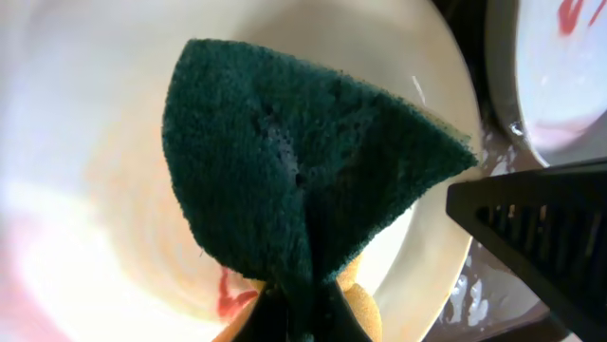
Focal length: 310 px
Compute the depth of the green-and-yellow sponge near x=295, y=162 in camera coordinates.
0.083 metres

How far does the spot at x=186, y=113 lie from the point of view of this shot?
0.082 metres

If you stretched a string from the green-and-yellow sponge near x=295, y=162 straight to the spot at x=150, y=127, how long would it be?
0.052 metres

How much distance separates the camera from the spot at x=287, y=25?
0.110 metres

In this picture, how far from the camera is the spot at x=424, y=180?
0.079 metres

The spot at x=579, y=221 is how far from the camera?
0.103 metres

